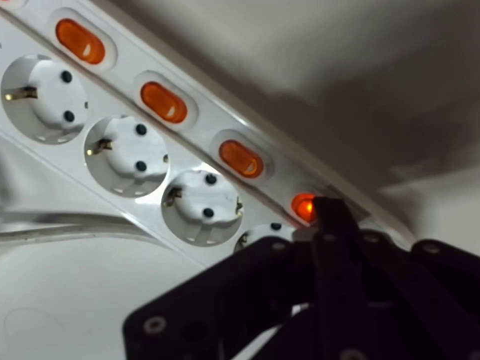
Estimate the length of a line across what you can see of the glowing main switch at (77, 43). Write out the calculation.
Actual span ≈ 1.1 cm
Edges: (71, 52), (88, 31)
Span in the image = √((88 − 71)² + (52 − 31)²) = 27 px
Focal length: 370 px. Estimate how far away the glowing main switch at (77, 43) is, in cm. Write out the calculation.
Depth = focal length × actual span / span in the image = 370 × 1.1 / 27 = 15.1 cm
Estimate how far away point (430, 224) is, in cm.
21.0
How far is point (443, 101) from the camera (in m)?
0.19
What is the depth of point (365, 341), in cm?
7.3
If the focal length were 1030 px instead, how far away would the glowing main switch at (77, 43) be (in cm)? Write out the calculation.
Depth = focal length × actual span / span in the image = 1030 × 1.1 / 27 = 42.0 cm
